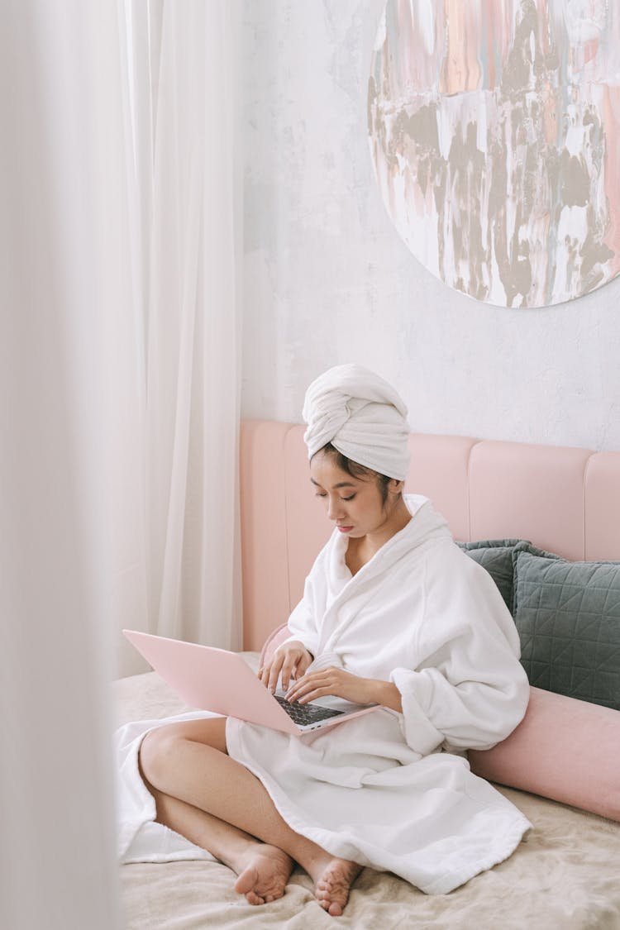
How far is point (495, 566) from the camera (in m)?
1.985
